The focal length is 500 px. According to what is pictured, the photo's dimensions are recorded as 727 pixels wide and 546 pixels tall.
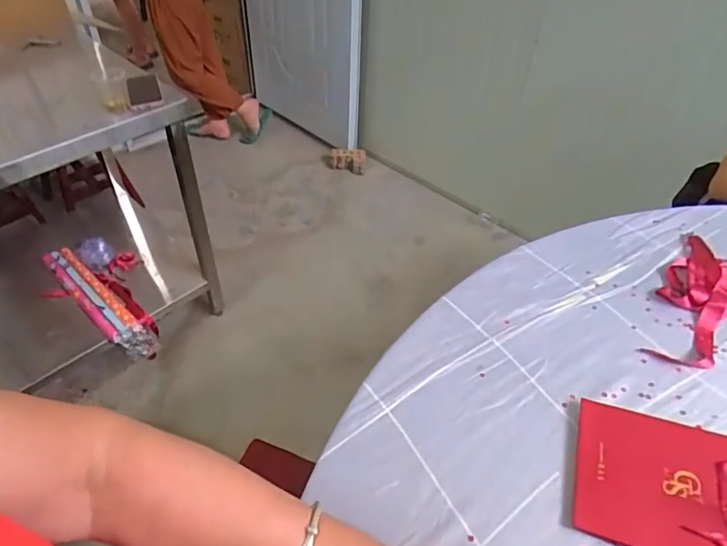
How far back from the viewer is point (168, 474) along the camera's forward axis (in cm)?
30.5

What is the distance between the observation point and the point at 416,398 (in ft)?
1.834

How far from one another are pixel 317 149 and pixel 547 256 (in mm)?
2290

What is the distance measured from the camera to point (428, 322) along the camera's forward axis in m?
0.648

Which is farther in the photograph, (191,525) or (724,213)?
(724,213)

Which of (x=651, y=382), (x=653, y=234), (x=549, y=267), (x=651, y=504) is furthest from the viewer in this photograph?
(x=653, y=234)

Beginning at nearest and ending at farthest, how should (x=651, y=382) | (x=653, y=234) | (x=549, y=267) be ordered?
(x=651, y=382) < (x=549, y=267) < (x=653, y=234)

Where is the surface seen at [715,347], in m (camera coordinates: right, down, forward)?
(0.432, 0.092, 0.641)

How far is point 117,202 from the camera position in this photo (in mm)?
2086

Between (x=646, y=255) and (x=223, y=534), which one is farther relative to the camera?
(x=646, y=255)

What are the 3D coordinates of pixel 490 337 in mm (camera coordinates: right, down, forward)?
(156, 80, 630)

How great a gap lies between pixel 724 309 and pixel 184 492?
688 mm

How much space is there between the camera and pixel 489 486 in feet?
1.622

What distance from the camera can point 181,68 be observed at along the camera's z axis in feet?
7.793

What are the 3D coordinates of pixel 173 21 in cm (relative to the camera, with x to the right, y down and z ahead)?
(-85.4, -112.7, 217.5)

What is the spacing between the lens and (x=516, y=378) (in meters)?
0.590

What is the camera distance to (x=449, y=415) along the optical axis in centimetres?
54.5

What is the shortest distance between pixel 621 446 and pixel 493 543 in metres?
0.169

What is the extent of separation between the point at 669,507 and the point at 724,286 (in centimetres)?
36.7

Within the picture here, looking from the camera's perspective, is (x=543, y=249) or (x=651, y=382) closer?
(x=651, y=382)

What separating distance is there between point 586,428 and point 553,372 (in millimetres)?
75

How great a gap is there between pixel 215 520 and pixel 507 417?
1.142ft

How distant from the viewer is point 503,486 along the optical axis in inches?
19.51
